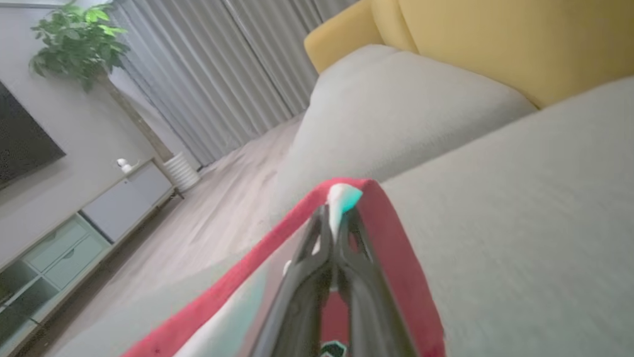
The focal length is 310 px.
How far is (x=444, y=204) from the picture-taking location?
29.6 cm

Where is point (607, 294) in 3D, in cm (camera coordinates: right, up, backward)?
(16.0, -6.4, -15.6)

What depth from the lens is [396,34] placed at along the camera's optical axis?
163.8 centimetres

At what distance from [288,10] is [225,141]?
5.570ft

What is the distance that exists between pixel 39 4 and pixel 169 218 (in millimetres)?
2441

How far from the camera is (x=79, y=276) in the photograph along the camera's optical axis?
6.419 ft

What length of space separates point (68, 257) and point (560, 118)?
250.1 centimetres

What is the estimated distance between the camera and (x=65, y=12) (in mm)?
2765

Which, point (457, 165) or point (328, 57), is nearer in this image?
point (457, 165)

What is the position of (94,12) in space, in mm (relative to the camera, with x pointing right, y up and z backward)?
(-1996, 1489, -2863)

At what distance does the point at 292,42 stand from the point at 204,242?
2.572 m

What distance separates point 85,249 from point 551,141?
2.541 metres

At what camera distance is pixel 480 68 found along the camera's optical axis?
2.373 ft

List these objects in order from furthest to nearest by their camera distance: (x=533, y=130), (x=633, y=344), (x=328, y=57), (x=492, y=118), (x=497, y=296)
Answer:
(x=328, y=57)
(x=492, y=118)
(x=533, y=130)
(x=497, y=296)
(x=633, y=344)

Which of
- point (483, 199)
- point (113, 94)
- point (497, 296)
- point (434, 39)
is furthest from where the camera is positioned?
point (113, 94)

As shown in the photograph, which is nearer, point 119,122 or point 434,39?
point 434,39

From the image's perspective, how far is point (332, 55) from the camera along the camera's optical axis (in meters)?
2.679

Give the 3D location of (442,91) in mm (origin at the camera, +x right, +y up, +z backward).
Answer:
(263, 182, -642)

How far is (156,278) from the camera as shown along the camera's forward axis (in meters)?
1.698

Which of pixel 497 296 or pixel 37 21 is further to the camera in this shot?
pixel 37 21

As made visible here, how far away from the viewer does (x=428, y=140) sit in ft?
1.784

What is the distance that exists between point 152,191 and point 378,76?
2.435 meters

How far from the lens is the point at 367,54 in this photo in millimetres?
1884
